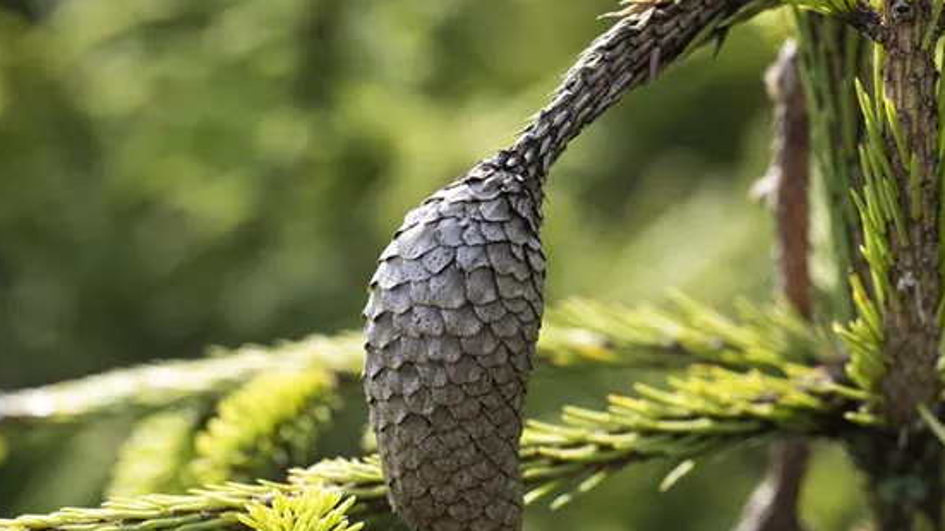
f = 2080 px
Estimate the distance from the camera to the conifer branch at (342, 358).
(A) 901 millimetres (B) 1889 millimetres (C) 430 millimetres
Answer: (C)
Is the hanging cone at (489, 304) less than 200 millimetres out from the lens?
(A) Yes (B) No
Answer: (B)
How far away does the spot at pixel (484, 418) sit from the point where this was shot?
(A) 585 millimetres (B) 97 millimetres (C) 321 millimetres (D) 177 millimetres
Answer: (C)
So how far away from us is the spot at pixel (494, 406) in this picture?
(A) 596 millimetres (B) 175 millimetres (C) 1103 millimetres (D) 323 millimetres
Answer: (D)
